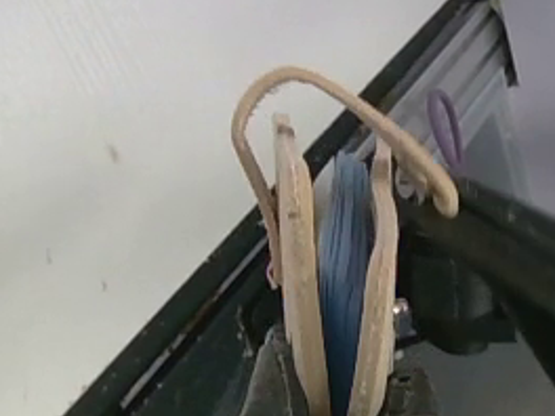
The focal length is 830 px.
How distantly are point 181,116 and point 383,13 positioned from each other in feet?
0.708

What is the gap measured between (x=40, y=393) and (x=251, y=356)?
14.6cm

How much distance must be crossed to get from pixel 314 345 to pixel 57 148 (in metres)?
0.323

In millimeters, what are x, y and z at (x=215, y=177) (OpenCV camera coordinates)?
(-34, -17, 493)

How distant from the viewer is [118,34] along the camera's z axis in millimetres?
435

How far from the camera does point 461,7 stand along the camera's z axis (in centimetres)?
71.8

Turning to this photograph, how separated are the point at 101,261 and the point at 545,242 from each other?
319 millimetres

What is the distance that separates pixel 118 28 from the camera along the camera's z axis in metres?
0.435

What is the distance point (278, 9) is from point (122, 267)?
0.192 metres

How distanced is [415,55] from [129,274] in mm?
322

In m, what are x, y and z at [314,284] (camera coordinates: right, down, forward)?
(0.005, 0.011, 0.114)

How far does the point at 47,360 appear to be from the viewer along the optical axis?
0.413m

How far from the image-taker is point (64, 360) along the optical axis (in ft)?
1.380

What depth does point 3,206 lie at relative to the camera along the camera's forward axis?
1.285ft

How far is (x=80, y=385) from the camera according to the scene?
42.9cm

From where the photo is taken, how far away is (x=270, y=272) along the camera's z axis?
1.630 feet

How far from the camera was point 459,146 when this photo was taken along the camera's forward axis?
70.6 cm

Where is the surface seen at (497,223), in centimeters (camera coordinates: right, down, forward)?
(4.1, 0.3, 15.0)
